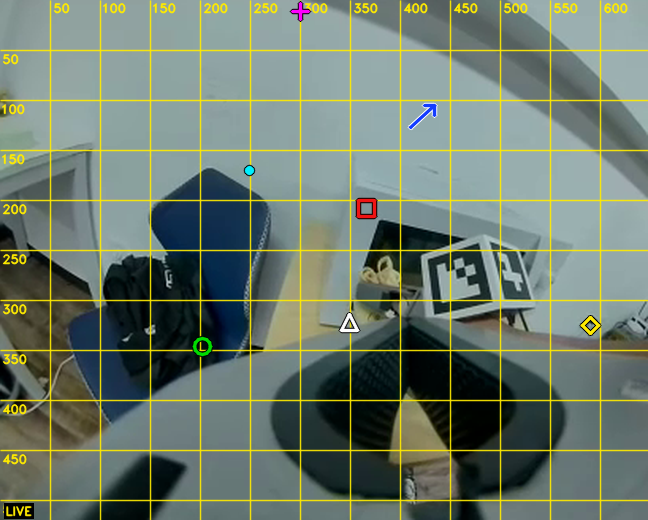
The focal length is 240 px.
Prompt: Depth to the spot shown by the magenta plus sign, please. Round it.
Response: 18 in, roughly.

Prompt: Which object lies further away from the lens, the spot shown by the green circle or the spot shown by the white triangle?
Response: I think the spot shown by the green circle.

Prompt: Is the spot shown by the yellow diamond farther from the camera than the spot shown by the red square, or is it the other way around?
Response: The spot shown by the yellow diamond lies farther out.

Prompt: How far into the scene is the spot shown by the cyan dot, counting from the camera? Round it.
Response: The spot shown by the cyan dot sits about 28 in away.

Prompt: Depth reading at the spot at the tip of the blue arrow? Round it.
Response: I'd say 21 in.

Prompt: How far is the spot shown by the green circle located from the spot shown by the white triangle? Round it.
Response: Best guess: 15 in.

